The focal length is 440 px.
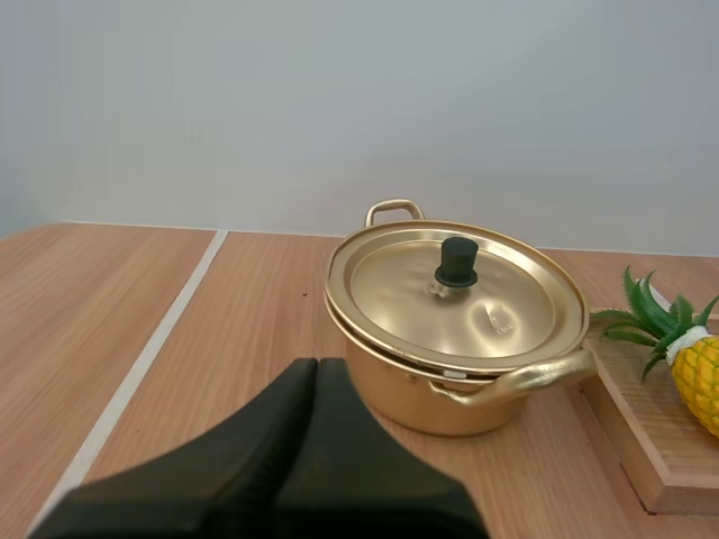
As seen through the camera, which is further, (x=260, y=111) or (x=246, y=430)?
(x=260, y=111)

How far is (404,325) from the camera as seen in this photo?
25.0 cm

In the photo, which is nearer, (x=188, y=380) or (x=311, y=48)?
(x=188, y=380)

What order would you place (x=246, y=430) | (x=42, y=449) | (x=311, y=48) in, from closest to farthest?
(x=246, y=430) < (x=42, y=449) < (x=311, y=48)

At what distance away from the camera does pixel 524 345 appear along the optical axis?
24.2cm

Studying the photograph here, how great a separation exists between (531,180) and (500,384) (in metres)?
0.314

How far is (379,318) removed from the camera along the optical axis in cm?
25.7

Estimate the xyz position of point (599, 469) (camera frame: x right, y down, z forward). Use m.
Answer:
(0.138, 0.121, 0.257)

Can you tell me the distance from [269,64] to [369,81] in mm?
94

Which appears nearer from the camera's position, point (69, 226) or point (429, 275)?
point (429, 275)

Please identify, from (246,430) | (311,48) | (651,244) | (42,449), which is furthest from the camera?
(651,244)

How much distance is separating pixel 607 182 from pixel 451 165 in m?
0.168

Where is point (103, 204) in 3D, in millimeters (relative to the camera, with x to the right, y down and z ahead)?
(-290, -68, 477)

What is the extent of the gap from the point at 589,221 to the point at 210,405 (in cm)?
42.6

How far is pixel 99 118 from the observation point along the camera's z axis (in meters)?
0.429

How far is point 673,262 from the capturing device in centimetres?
48.8

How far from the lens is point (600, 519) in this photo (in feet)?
0.758

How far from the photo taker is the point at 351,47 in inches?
15.56

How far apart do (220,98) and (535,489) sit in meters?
0.412

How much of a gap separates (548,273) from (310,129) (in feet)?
0.870

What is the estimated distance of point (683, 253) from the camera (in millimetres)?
502

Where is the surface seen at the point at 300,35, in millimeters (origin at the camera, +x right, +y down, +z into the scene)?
(-60, -208, 390)

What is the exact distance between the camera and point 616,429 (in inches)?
10.52
